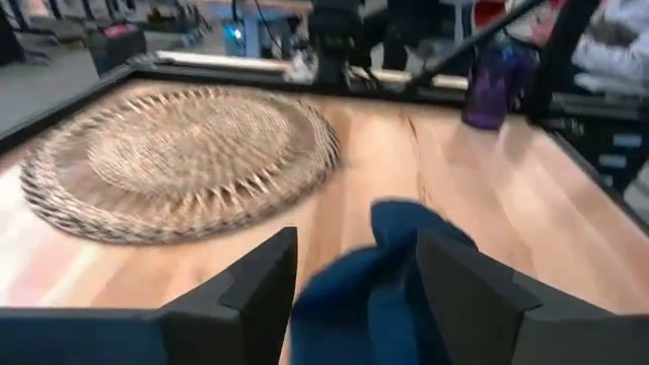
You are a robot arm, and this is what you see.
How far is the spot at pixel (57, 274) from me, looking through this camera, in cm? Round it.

I'd estimate 26 cm.

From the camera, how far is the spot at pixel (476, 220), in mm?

Looks like 347 mm.

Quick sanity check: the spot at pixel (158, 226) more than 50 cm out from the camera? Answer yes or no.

no

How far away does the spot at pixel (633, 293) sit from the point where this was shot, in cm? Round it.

It's about 28 cm away.

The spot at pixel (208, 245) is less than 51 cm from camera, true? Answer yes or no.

yes

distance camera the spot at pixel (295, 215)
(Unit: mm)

329 mm.

